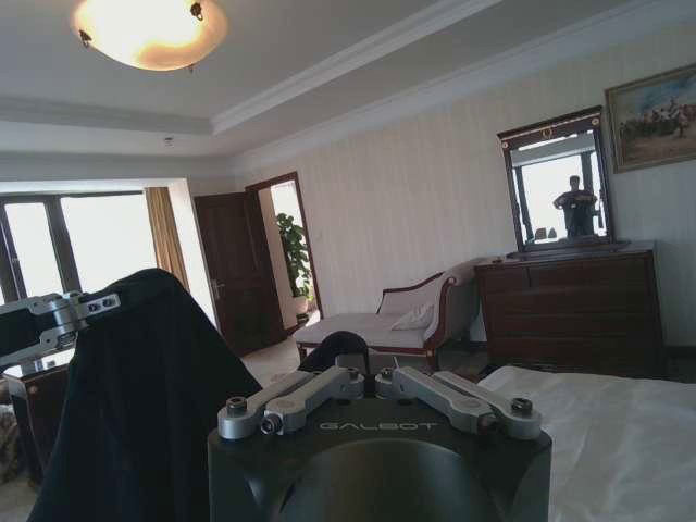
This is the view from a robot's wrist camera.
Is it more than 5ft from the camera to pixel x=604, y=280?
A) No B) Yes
B
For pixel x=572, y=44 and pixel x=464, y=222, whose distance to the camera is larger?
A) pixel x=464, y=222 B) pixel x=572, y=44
A
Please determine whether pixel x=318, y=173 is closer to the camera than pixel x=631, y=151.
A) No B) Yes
A
